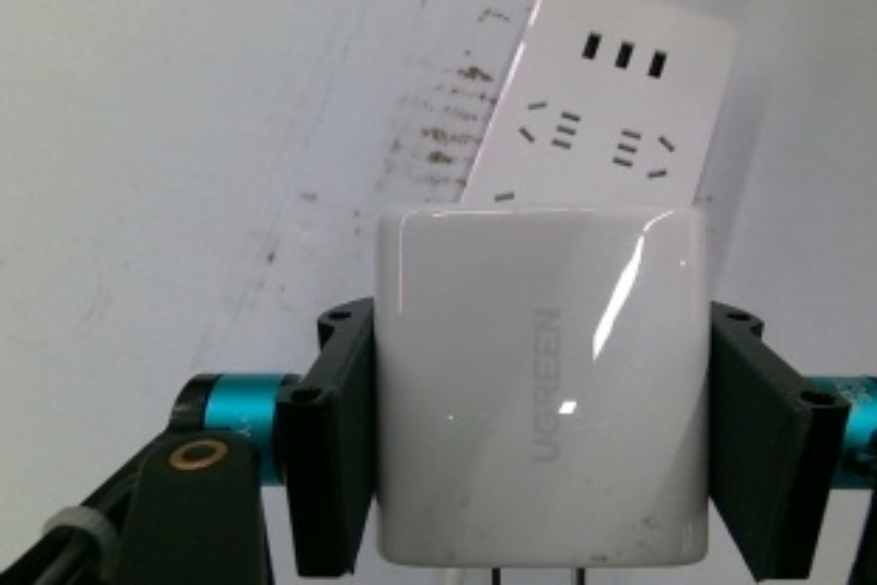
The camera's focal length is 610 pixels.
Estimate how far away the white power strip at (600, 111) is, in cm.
24.5
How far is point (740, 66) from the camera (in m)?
0.280
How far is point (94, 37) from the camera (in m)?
0.291
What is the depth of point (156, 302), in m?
0.262
